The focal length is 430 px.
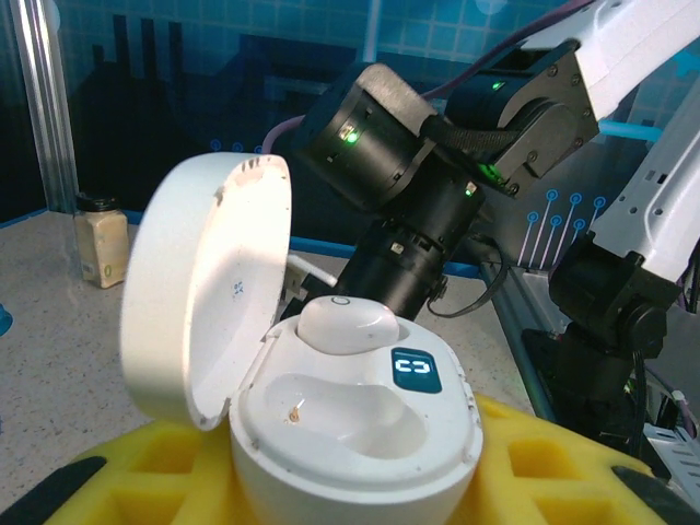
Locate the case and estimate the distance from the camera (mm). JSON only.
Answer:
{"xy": [361, 436], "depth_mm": 61}

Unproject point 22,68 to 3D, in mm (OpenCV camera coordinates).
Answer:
(-494, -292, 636)

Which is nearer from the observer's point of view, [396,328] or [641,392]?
[396,328]

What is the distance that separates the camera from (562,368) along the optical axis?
0.400m

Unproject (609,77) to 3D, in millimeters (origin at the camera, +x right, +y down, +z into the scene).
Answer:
(153, -109, 249)

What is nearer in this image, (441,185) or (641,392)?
(441,185)

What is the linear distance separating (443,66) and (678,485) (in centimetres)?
54.4

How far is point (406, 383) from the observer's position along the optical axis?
0.070 m

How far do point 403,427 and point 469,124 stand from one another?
0.780ft

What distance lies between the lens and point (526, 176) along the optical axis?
0.821ft

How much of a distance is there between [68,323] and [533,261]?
649mm

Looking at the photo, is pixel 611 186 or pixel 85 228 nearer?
pixel 85 228

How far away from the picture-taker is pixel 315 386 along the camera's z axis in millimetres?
68

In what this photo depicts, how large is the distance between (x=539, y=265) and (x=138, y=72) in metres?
0.709

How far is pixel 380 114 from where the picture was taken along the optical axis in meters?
0.230

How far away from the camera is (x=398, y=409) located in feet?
0.211

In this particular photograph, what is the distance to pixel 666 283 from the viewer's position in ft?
1.094

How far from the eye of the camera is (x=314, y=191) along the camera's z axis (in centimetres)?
69.9
